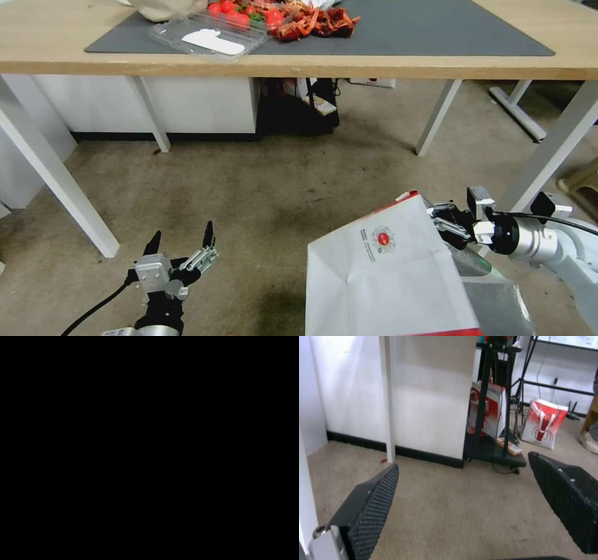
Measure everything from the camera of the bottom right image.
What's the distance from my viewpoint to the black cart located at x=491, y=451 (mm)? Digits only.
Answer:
1073
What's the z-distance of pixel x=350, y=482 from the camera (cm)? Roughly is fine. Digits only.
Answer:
78
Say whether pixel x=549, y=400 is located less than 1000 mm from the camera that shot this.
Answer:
No
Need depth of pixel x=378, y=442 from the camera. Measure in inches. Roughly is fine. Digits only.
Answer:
40
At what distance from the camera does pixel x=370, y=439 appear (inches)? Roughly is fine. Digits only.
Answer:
40
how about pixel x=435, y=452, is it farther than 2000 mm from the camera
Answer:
No
